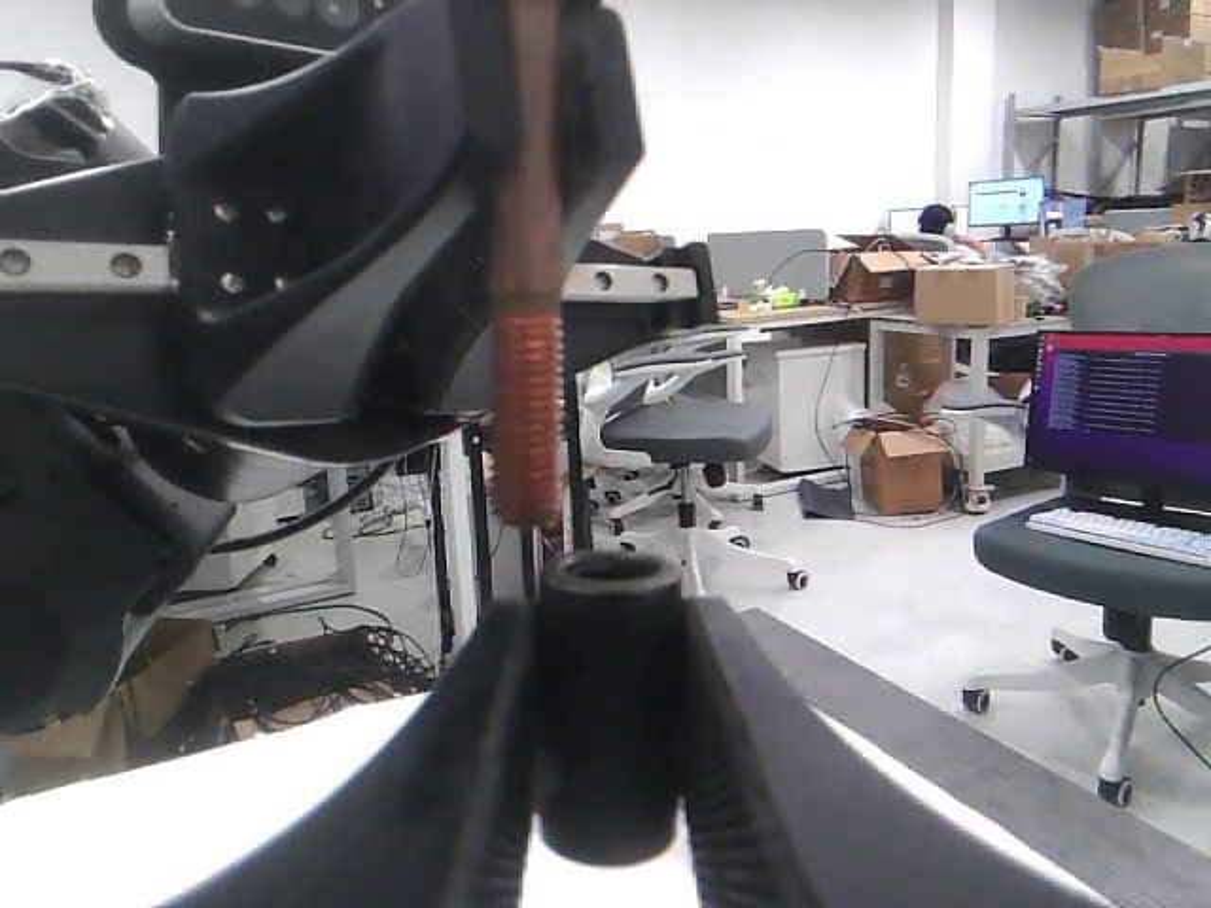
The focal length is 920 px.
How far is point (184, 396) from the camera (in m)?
0.154
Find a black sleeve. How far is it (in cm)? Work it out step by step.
Pixel: (608, 729)
Edge pixels: (612, 551), (612, 865)
Size in pixels = 865 - 551 = 314 px
True size ≈ 3.4 cm
Distance from the camera = focal length * true size / size in pixels = 920 * 3.4 / 314 = 10.0 cm
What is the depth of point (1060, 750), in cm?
187.1
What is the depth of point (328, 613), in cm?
275.6
